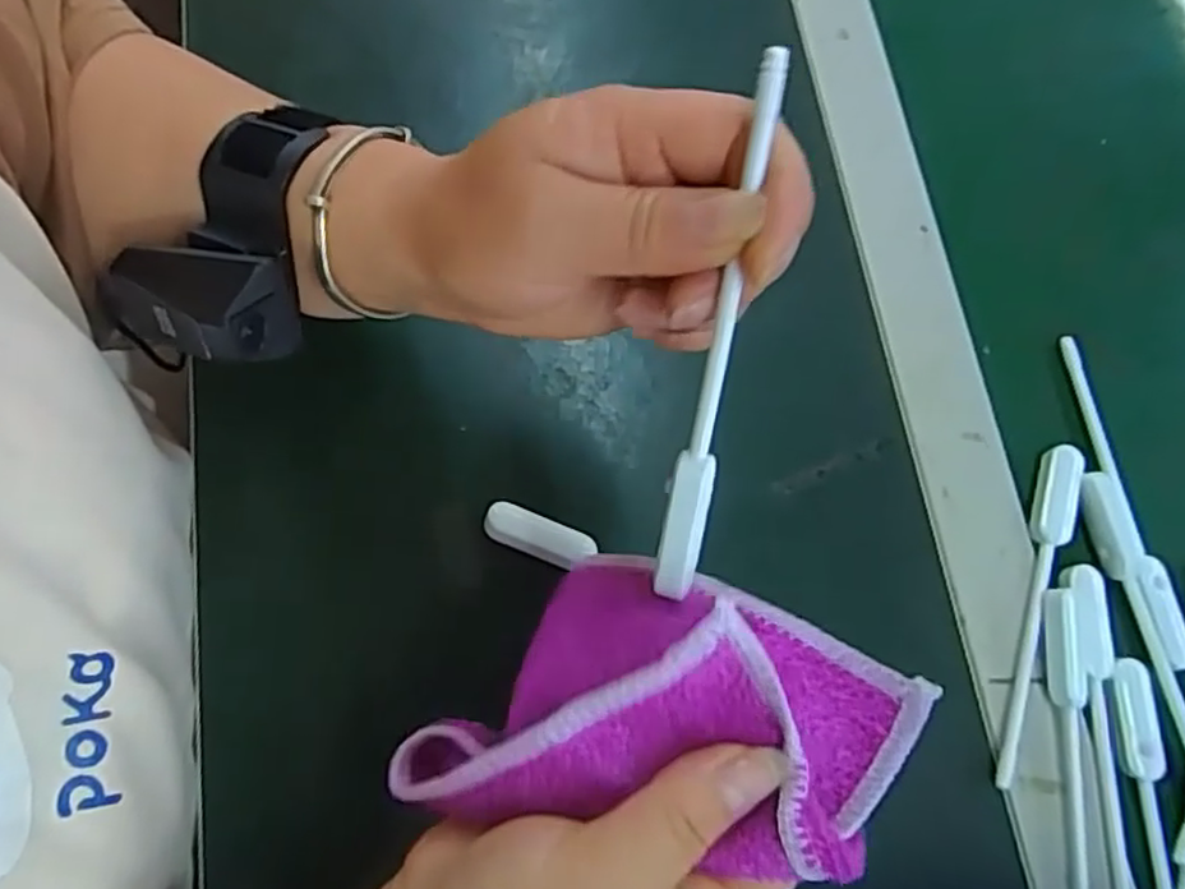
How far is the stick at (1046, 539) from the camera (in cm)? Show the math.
Endpoints: (1066, 443), (1007, 789)
Real span ≈ 14.0 cm
Apparent span = √((1066 - 1007)² + (789 - 443)²) = 351 px
Focal length ≈ 840 px
Depth = focal length × real span / apparent span = 840 × 14.0 / 351 = 33.5 cm
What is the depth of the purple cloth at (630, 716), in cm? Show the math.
Endpoints: (392, 754), (865, 856)
Real span ≈ 13.7 cm
Apparent span = √((865 - 392)² + (856 - 754)²) = 484 px
Depth = focal length × real span / apparent span = 840 × 13.7 / 484 = 23.8 cm
